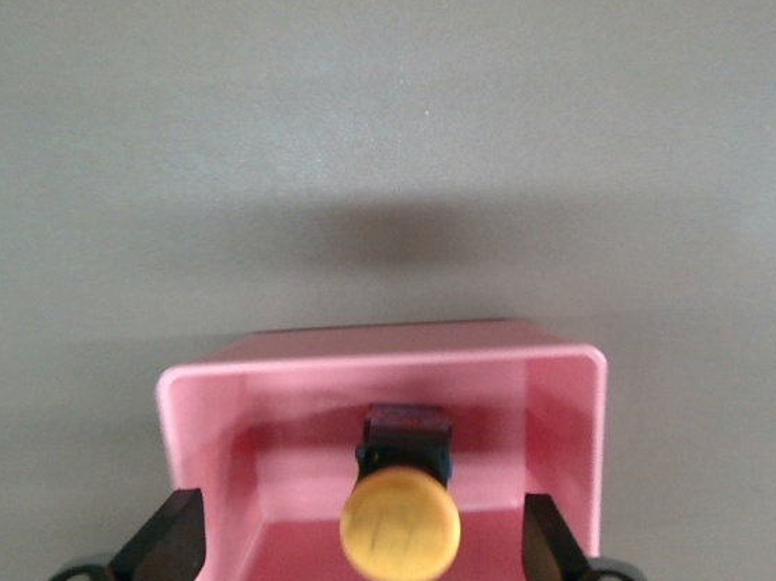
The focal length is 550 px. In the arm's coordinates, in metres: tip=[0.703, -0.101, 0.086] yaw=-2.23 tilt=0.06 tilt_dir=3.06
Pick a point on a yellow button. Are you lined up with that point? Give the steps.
Yellow button: pixel (399, 524)
Going straight down, the gripper lands at: (369, 489)
Offset right in the image ≈ 0.009 m
Offset up in the image ≈ -0.008 m
Image right, in the arm's axes = (cos(yaw), sin(yaw)) = (cos(-2.23), sin(-2.23)) = (-0.612, -0.790)
Image up, in the arm's axes = (-sin(yaw), cos(yaw)) = (0.790, -0.612)
Move = offset right × image right + offset up × image up = 0.009 × (-0.612, -0.790) + (-0.008) × (0.790, -0.612) = (-0.012, -0.002) m
Target = tip + move = (0.703, -0.101) + (-0.012, -0.002) = (0.691, -0.103) m
Length of the move = √((-0.012)² + (-0.002)²) = 0.012 m
Lined up (within 0.02 m)? 0.012 < 0.02, so yes
